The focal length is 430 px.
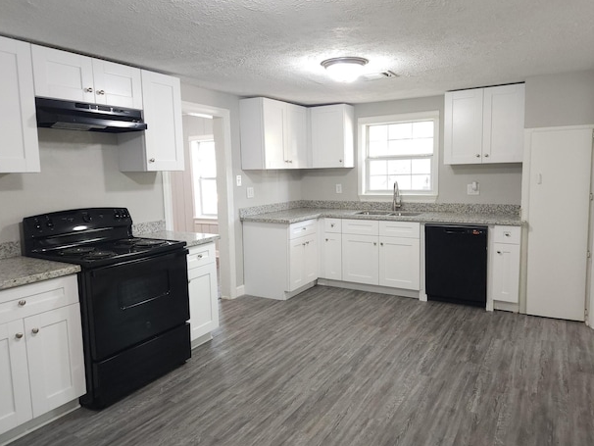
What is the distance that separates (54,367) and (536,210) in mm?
3977

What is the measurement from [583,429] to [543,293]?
74.7 inches

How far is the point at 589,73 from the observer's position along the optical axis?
3.71 meters

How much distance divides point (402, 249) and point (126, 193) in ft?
9.21

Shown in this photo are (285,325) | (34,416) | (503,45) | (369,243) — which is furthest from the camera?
(369,243)

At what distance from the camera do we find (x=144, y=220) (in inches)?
146

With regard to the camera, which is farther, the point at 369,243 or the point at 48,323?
the point at 369,243

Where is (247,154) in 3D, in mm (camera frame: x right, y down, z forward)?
(-548, -761, 4784)

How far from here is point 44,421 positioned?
97.8 inches

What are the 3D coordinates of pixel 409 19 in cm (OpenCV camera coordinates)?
(63, -115, 242)

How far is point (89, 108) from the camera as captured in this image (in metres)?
2.86

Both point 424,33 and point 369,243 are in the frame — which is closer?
point 424,33

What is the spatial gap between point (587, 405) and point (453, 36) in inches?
94.2

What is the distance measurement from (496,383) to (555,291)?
1.60m

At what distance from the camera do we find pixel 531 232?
3.98 meters

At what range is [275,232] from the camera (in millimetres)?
4631

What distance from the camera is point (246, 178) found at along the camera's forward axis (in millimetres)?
4910

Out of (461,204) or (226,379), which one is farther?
(461,204)

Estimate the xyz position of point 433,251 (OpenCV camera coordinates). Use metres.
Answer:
(1.41, 0.29, 4.42)

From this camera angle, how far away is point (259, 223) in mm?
4745

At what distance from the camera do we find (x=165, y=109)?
3469 millimetres

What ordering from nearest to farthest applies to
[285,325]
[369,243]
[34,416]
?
[34,416], [285,325], [369,243]

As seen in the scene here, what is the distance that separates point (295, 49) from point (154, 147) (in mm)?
1332
